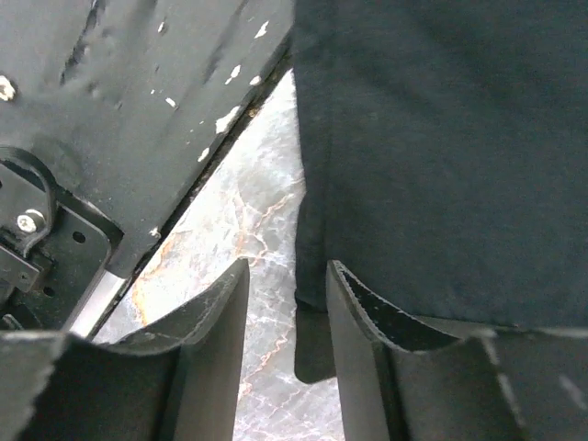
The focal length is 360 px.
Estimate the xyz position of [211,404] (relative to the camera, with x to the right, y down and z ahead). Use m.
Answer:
(-0.017, 0.040, 0.077)

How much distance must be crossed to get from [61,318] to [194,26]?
159mm

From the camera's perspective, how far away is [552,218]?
0.14 meters

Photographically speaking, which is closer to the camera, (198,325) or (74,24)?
(198,325)

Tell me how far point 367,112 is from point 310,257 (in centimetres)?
6.6

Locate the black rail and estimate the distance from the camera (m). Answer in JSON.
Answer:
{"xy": [137, 92], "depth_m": 0.137}

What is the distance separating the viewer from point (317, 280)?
0.17 metres

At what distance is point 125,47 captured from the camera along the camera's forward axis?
130 mm

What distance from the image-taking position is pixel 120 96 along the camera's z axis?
0.452 ft

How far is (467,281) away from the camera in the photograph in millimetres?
158

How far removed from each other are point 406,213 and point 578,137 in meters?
0.07

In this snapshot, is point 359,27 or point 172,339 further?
point 359,27

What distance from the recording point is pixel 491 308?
16.2 centimetres

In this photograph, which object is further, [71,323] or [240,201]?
[71,323]

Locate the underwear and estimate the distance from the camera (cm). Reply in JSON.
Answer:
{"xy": [442, 137], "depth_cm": 13.3}

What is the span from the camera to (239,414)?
0.21 meters

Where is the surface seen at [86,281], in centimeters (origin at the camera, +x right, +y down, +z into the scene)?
(-9.9, 2.9, 17.2)

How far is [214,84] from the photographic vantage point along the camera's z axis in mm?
134

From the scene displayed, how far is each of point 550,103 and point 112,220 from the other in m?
0.18
